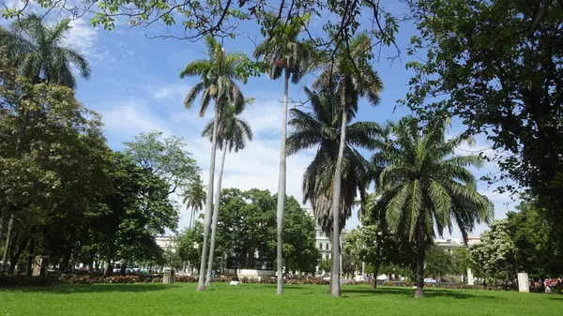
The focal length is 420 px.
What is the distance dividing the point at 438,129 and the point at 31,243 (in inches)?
1356

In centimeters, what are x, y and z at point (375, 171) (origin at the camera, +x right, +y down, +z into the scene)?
(553, 77, 2473)

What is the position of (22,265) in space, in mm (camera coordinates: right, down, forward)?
(-30340, 12619, 49281)

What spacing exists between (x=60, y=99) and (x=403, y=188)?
1805cm

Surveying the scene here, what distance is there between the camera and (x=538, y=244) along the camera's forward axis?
1302 inches

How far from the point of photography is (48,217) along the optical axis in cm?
2433

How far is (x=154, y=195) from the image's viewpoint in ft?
114

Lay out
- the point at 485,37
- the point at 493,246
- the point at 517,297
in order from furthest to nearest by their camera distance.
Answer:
1. the point at 493,246
2. the point at 517,297
3. the point at 485,37

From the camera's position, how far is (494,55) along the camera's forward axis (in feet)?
24.2

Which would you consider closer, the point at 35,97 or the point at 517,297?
the point at 35,97

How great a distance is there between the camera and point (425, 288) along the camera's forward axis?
1721 inches

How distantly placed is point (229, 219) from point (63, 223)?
66.7 ft

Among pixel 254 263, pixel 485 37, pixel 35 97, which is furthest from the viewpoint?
pixel 254 263

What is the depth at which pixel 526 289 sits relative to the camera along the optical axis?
37125 mm

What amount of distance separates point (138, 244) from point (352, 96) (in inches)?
822

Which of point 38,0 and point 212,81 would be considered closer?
point 38,0

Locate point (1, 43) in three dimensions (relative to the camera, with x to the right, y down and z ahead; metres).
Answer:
(-13.66, -5.58, 20.55)

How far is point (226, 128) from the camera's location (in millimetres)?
33125

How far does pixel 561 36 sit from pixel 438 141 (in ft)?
12.0

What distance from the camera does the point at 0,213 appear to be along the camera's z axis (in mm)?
21672

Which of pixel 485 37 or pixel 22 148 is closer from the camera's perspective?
pixel 485 37

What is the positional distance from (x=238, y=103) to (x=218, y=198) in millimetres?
7291

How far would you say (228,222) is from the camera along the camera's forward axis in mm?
48750
